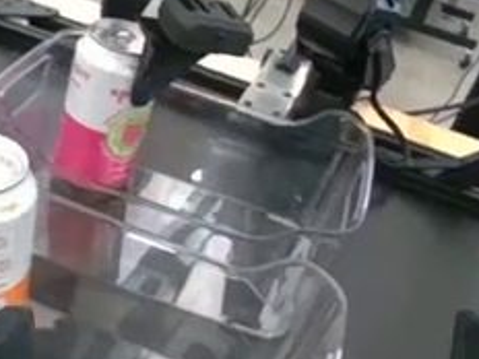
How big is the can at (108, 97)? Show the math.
True size ≈ 13.2 cm
Edges: (90, 188), (123, 22)
Size in pixels = √((123 - 90)² + (188 - 22)²) = 169 px
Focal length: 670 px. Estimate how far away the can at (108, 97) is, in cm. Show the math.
Distance = focal length × true size / size in pixels = 670 × 13.2 / 169 = 52.3 cm
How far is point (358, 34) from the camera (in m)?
0.59
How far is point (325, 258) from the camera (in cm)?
55.5
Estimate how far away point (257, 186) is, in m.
0.61
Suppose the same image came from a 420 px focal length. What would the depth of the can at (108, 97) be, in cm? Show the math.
Distance = focal length × true size / size in pixels = 420 × 13.2 / 169 = 32.8 cm
